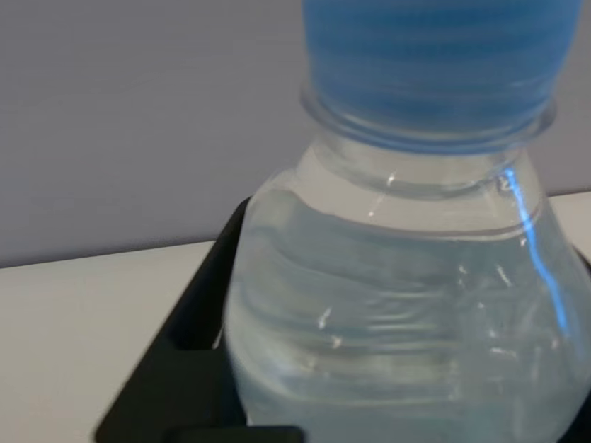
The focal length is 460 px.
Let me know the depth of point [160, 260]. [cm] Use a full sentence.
The camera is separated from point [160, 260] by 29.0 cm.

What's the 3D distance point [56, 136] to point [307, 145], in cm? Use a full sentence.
The direct distance between point [56, 136] and point [307, 145] works out to 12.9 cm.

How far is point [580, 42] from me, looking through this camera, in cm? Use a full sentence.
Looking through the camera, point [580, 42] is about 25.0 cm away.

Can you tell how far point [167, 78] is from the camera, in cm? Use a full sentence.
In this image, the depth of point [167, 78] is roughly 23.6 cm.

